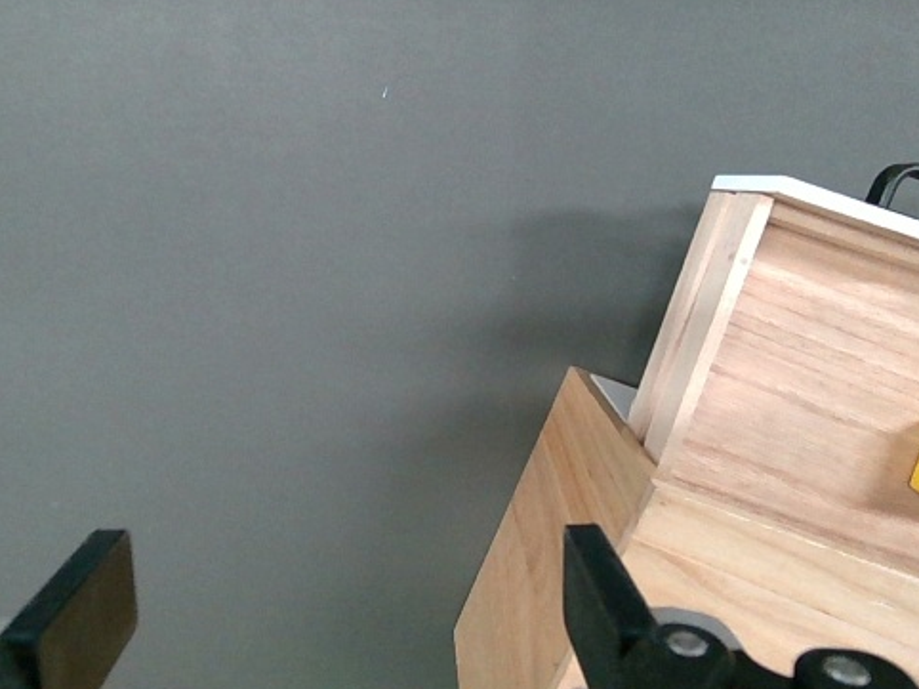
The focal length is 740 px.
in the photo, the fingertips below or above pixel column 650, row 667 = Above.
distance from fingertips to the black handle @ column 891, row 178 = 395 mm.
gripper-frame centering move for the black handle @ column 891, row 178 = Right 283 mm, up 106 mm.
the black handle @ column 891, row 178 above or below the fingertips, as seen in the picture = Above.
